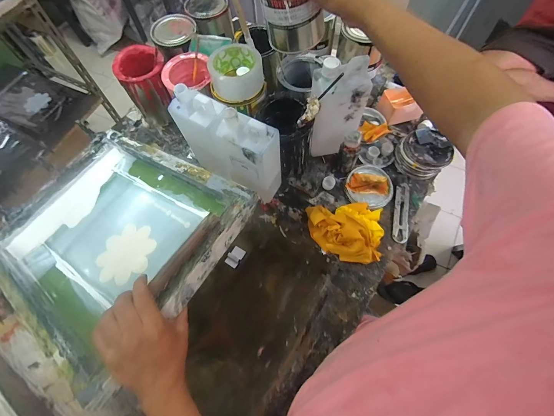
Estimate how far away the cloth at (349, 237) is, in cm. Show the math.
Edges: (309, 233), (384, 233)
Real size ≈ 14.7 cm
Size in the image = 384 - 309 = 75 px
Focal length ≈ 270 px
Distance = focal length · real size / size in the image = 270 · 14.7 / 75 = 52.9 cm
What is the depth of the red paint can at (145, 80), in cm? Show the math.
Edges: (121, 49), (171, 121)
Real size ≈ 21.0 cm
Size in the image = √((171 - 121)² + (121 - 49)²) = 88 px
Distance = focal length · real size / size in the image = 270 · 21.0 / 88 = 64.4 cm
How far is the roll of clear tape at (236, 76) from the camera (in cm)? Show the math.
Edges: (236, 42), (236, 103)
Real size ≈ 11.5 cm
Size in the image = 103 - 42 = 61 px
Distance = focal length · real size / size in the image = 270 · 11.5 / 61 = 50.9 cm
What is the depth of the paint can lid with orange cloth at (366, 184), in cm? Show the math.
Edges: (345, 187), (393, 187)
Real size ≈ 10.7 cm
Size in the image = 393 - 345 = 48 px
Distance = focal length · real size / size in the image = 270 · 10.7 / 48 = 60.2 cm
